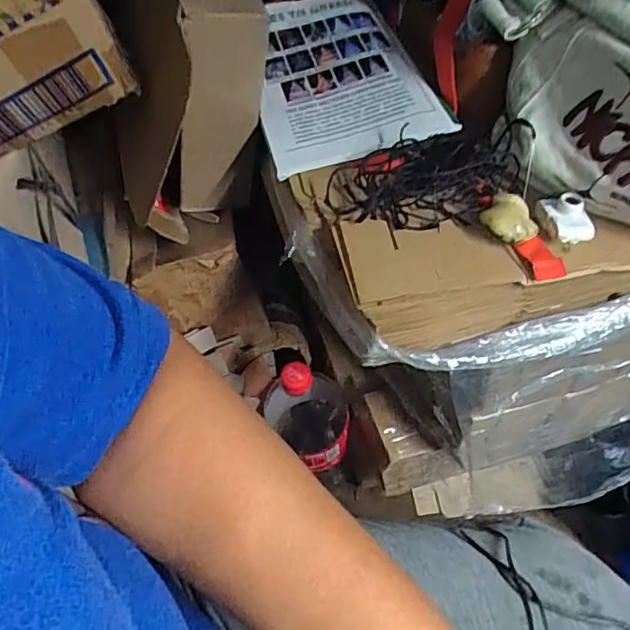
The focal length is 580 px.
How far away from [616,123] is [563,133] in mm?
41

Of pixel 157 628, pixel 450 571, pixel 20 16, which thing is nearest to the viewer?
pixel 157 628

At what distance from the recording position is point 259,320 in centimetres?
65.2

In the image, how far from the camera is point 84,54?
42.7 cm

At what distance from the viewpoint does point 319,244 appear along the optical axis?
0.47 meters

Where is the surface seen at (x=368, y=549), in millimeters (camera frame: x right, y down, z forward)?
(23, 100, 247)

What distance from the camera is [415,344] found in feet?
1.44

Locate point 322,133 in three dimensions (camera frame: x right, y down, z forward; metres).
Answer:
(0.007, -0.162, 0.517)

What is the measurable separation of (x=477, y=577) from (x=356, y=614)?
4.88 inches

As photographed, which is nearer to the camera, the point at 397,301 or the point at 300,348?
the point at 397,301

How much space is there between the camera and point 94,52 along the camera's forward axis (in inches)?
17.03

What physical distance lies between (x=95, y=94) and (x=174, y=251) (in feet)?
0.54

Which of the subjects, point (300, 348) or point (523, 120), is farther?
point (300, 348)

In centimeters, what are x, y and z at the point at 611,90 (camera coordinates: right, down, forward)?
(20.8, -15.8, 40.7)

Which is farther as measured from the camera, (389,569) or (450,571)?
(450,571)

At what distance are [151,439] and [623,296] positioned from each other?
1.261 feet

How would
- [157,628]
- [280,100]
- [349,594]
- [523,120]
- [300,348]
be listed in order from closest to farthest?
1. [157,628]
2. [349,594]
3. [523,120]
4. [280,100]
5. [300,348]

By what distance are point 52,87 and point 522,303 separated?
0.39 meters

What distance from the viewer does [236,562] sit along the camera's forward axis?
0.24 m

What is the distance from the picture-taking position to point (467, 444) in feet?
1.82

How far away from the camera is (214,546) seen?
0.795ft

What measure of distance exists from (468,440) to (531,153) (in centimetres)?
26.5

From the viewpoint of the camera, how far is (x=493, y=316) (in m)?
0.44
